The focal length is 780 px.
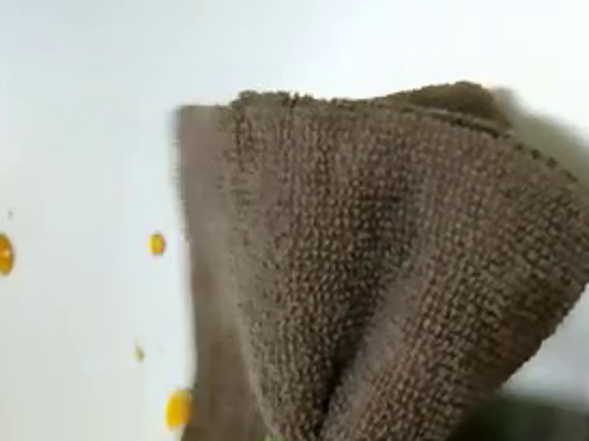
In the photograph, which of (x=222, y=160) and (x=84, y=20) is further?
(x=84, y=20)

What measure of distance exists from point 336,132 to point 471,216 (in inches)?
1.08

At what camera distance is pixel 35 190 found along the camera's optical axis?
25.6cm

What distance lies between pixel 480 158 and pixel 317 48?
0.093 metres

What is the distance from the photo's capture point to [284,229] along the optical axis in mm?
134

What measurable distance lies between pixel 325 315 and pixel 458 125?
3.9 cm

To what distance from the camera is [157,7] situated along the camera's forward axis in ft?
0.752

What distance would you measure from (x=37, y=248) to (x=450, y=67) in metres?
0.150

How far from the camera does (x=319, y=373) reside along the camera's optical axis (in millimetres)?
128

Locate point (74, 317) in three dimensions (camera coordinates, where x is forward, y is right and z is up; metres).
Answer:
(0.253, -0.073, -0.032)

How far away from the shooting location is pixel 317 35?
0.209 meters

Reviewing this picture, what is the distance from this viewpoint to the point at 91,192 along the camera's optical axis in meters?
0.245

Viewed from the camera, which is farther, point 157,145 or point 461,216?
point 157,145

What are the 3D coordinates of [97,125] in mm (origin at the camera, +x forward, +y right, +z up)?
(242, -62, 30)

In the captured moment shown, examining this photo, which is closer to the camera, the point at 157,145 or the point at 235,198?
the point at 235,198

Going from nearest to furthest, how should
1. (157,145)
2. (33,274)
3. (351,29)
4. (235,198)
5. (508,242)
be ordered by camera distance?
(508,242), (235,198), (351,29), (157,145), (33,274)

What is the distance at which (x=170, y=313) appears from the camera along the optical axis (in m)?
0.236

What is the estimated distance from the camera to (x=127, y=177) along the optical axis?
239 mm

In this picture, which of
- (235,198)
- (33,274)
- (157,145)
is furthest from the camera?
(33,274)

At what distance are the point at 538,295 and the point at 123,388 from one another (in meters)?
0.161

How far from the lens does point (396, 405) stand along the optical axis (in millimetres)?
120

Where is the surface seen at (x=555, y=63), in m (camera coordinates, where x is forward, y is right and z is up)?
(0.182, 0.064, 0.038)

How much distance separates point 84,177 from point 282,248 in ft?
0.433
